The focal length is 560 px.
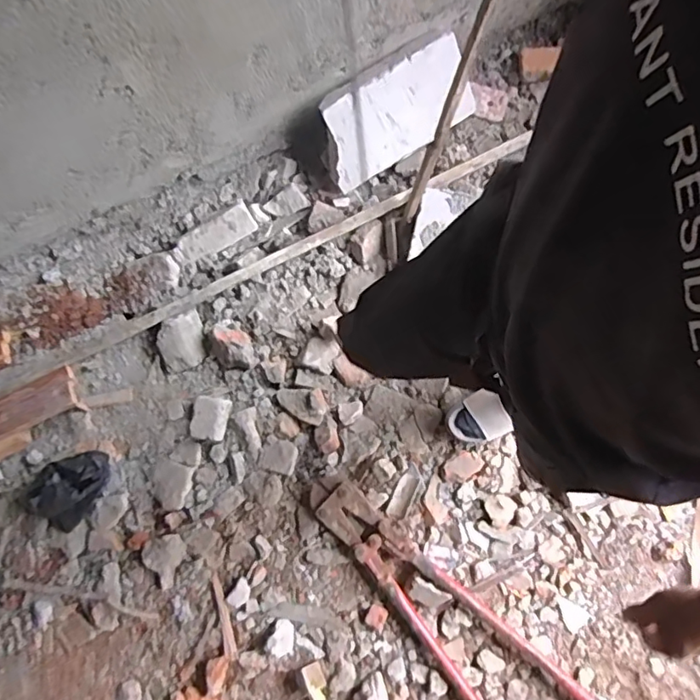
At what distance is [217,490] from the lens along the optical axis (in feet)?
4.346

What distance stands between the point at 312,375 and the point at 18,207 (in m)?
0.699

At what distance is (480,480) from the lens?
1.251 m

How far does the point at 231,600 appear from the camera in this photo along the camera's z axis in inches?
50.38

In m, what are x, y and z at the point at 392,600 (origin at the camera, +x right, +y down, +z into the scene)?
(0.099, 0.552, 1.232)

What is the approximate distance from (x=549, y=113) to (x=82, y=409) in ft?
4.365

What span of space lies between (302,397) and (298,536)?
313 mm

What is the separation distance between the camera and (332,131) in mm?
1301

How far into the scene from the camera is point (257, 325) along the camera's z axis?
1.420 metres

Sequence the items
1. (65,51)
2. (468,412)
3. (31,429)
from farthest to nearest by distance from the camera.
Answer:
(31,429), (468,412), (65,51)

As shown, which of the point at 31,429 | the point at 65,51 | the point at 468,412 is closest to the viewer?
the point at 65,51

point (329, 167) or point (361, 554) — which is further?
point (329, 167)

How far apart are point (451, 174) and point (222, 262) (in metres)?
0.599

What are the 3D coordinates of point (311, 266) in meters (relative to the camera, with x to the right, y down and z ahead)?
(-0.085, -0.204, 1.410)

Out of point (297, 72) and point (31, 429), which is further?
point (31, 429)

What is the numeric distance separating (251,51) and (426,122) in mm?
428

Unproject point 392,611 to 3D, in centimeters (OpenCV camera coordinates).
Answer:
(10.0, 57.8, 123.4)

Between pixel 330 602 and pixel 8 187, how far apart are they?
108.1cm

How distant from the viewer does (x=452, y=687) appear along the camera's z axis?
119.1cm

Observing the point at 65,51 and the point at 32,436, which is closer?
the point at 65,51

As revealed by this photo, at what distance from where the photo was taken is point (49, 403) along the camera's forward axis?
1.321 metres

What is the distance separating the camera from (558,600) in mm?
1204

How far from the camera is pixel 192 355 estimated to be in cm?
142.3
